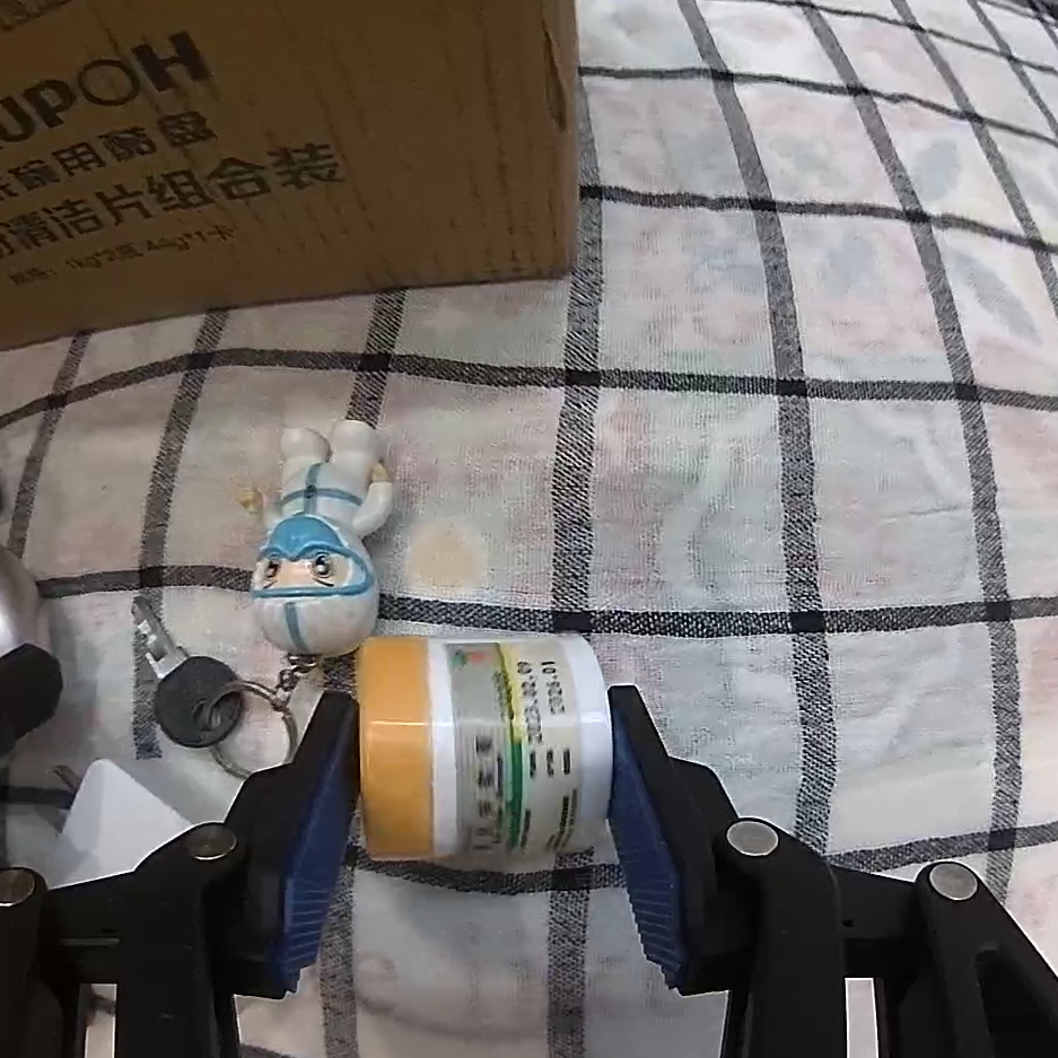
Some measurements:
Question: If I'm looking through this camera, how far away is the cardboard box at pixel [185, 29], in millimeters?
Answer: 86 mm

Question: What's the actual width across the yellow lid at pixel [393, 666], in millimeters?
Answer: 11 mm

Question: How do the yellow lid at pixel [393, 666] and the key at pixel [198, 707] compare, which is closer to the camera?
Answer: the yellow lid

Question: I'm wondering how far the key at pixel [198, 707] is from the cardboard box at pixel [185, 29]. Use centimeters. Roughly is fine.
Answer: 14 cm

